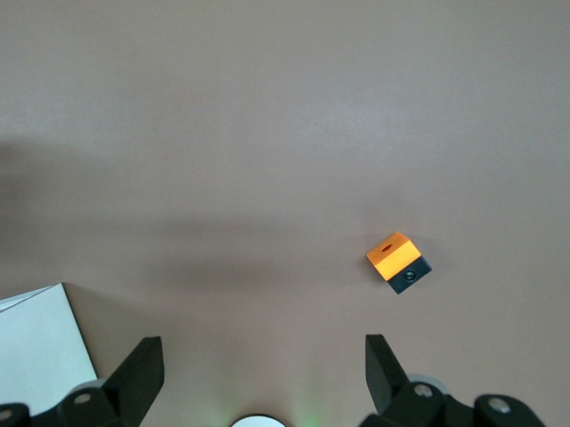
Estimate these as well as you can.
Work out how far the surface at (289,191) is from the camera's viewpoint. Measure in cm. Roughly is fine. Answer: Approx. 63 cm.
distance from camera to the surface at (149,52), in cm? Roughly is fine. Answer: Approx. 60 cm.
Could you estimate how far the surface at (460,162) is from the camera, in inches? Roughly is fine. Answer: Approx. 24 in.
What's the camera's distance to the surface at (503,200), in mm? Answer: Approx. 613 mm.
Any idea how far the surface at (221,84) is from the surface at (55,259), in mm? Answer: Approx. 461 mm.
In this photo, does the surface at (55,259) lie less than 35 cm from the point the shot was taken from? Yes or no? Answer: No.
